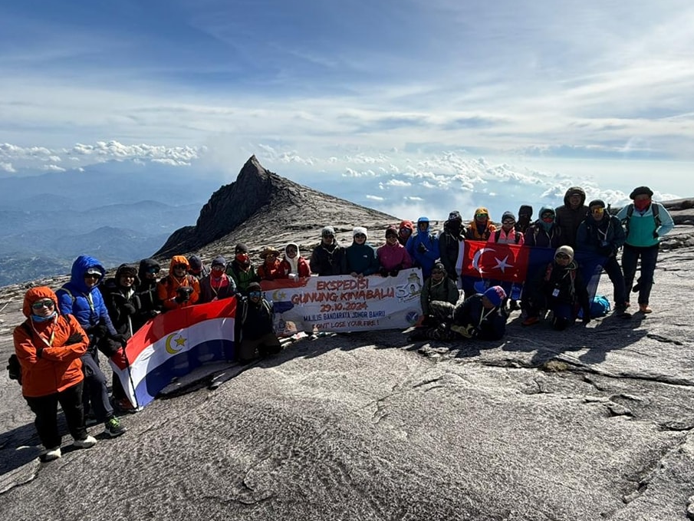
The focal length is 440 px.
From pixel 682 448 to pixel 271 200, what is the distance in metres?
48.8

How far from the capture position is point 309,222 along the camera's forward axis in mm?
41374

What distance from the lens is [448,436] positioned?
21.4ft

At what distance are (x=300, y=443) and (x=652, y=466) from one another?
478cm

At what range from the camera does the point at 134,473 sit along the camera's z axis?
6.76m

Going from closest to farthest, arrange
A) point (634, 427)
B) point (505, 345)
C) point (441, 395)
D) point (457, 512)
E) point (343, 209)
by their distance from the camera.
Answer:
point (457, 512)
point (634, 427)
point (441, 395)
point (505, 345)
point (343, 209)

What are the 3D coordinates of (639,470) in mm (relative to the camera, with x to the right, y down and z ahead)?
(3714, 2664, 5515)

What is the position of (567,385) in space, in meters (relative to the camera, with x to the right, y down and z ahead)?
(3.89, 2.20, 7.69)

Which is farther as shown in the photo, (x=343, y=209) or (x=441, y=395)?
(x=343, y=209)

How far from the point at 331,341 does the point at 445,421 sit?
4774 millimetres

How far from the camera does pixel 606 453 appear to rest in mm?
5886

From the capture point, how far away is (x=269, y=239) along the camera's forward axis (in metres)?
37.2

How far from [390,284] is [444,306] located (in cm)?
194

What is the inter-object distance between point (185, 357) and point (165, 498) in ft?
14.5

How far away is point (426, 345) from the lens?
10214 mm

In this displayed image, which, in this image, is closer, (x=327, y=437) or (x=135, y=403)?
(x=327, y=437)

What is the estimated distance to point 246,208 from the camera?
54.4m

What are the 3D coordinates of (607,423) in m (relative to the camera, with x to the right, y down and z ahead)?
(3.91, 2.44, 6.53)

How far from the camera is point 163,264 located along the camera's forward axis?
36.8m

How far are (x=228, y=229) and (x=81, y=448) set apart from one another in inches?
1864

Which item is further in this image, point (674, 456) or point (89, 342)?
point (89, 342)

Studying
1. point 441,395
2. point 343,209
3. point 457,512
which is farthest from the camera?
point 343,209

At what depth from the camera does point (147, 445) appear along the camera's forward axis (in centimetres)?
743
